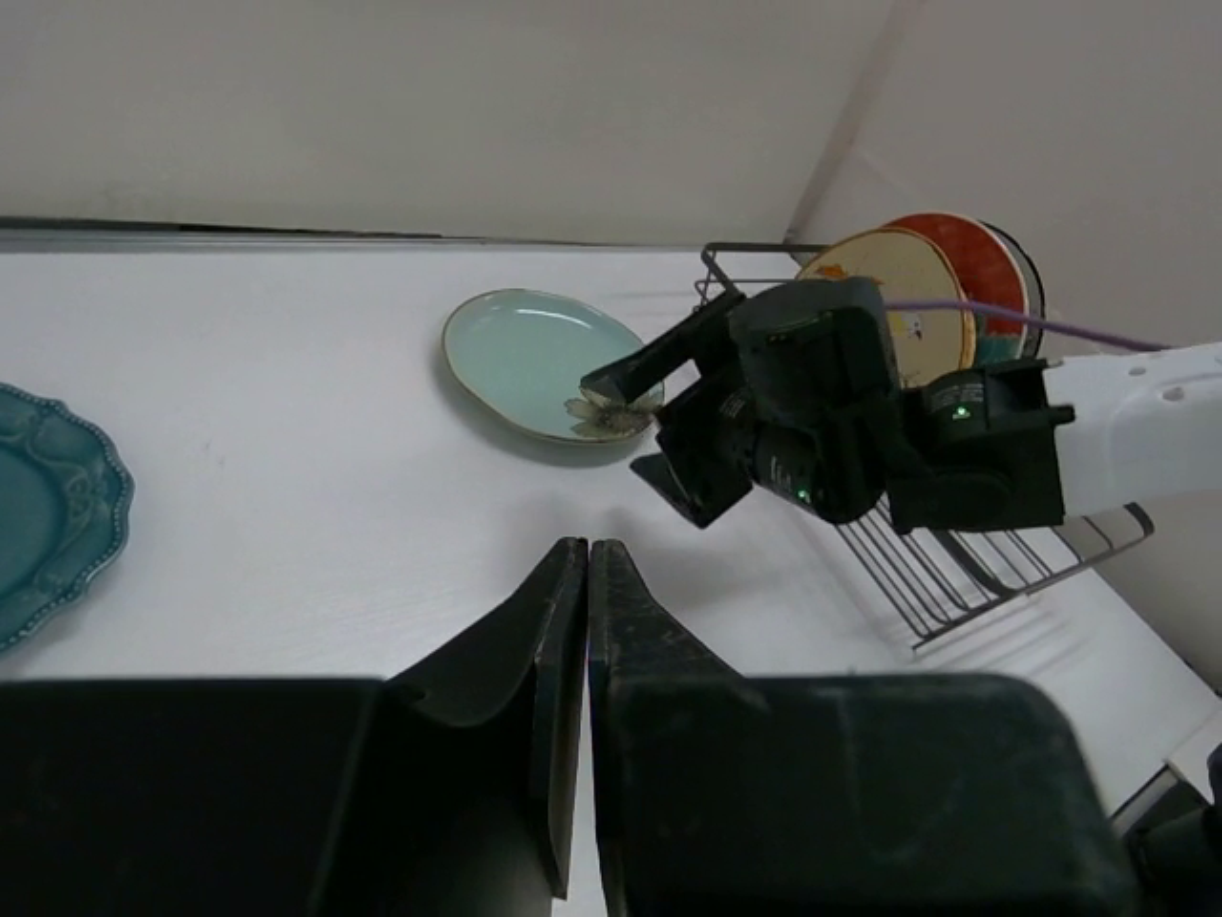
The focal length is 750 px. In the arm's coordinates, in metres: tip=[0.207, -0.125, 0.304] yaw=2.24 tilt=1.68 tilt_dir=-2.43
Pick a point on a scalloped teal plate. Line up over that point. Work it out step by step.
Scalloped teal plate: at (65, 482)
Spot straight below the gripper: below the picture
Offset right in the picture ~ -0.236 m
Offset up in the picture ~ 0.203 m
Picture right, in the arm's axes = (cos(yaw), sin(yaw)) = (cos(2.24), sin(2.24)) = (-0.620, 0.784)
Picture up, in the arm's axes = (-sin(yaw), cos(yaw)) = (-0.784, -0.620)
Move = offset right * picture right + offset up * picture up = -0.236 * (-0.620, 0.784) + 0.203 * (-0.784, -0.620) = (-0.013, -0.311) m
Goal = tip + move = (0.207, -0.125) + (-0.013, -0.311) = (0.194, -0.436) m
Distance to move = sqrt((-0.013)**2 + (-0.311)**2) = 0.311 m
Lined up already (within 0.02 m)? 0.311 >= 0.02, so no
